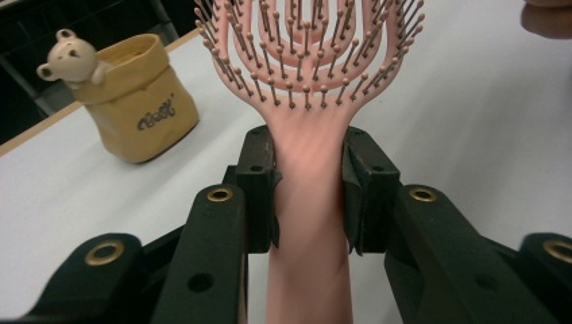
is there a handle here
yes
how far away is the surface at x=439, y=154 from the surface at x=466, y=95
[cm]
~7 centimeters
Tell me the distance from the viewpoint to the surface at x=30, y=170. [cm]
~29 centimeters
